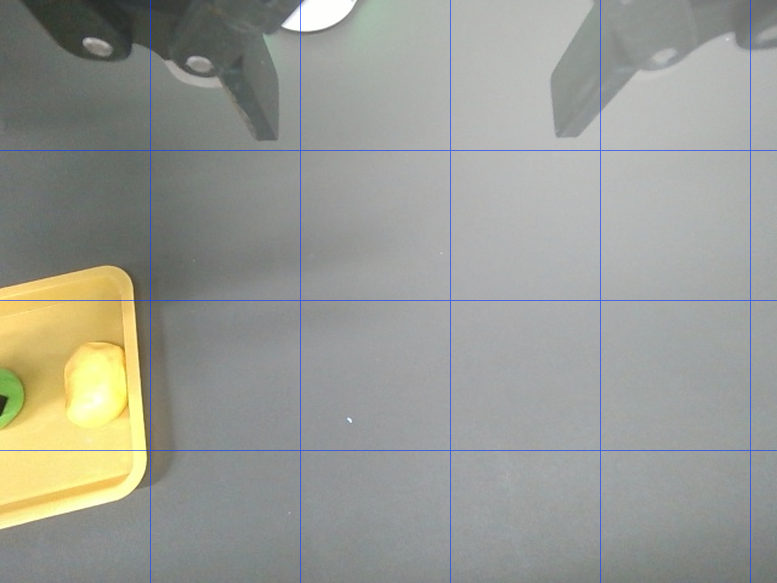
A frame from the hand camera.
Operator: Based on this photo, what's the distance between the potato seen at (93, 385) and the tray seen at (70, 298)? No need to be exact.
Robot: About 14 cm.
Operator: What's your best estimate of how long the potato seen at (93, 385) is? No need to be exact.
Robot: Maybe 9 cm.
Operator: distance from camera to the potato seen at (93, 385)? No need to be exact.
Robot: About 49 cm.
